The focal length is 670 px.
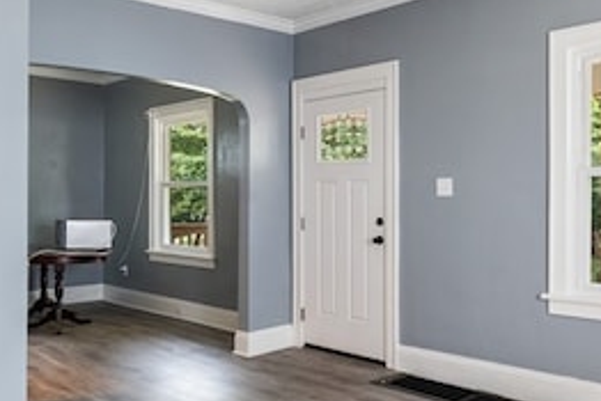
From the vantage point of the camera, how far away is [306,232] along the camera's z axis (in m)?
5.27

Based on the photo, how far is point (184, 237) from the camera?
700cm

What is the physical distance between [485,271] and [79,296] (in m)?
5.16

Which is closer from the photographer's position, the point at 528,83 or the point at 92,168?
the point at 528,83

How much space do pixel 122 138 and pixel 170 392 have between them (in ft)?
13.7

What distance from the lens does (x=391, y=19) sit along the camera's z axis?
461 centimetres

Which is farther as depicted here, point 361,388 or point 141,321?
point 141,321

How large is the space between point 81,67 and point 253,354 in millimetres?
2408

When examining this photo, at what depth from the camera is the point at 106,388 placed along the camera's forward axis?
428 centimetres

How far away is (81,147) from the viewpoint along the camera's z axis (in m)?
7.84

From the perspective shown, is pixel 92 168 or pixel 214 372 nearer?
pixel 214 372

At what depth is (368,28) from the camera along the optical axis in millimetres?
4763

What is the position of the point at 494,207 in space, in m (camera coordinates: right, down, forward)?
(1.17, 0.04, 4.01)

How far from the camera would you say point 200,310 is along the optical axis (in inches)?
256

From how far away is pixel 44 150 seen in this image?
7522 millimetres

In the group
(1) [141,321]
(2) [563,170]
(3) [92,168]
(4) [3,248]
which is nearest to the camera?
(4) [3,248]

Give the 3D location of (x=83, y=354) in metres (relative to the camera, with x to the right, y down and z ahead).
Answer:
(-1.68, 1.19, 5.23)

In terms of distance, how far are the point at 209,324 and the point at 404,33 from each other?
336 cm

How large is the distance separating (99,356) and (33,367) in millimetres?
507

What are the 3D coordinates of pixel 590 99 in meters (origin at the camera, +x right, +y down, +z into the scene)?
(1.61, -0.56, 3.65)

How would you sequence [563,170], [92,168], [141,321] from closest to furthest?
[563,170]
[141,321]
[92,168]

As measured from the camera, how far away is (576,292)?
12.0ft

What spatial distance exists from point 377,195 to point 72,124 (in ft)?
14.6
